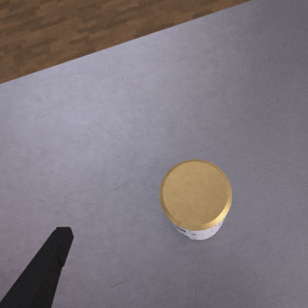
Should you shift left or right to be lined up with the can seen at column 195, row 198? right
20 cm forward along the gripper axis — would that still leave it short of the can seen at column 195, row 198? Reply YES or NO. NO
